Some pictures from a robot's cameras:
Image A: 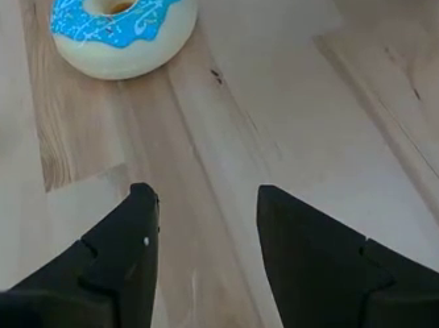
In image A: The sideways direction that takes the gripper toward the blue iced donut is left.
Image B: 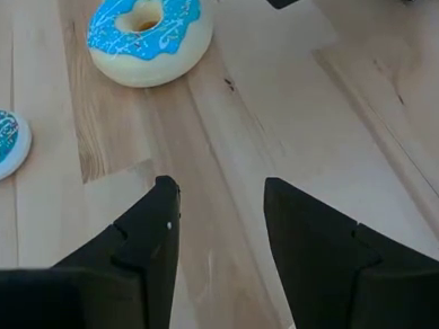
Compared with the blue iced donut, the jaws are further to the right in the image.
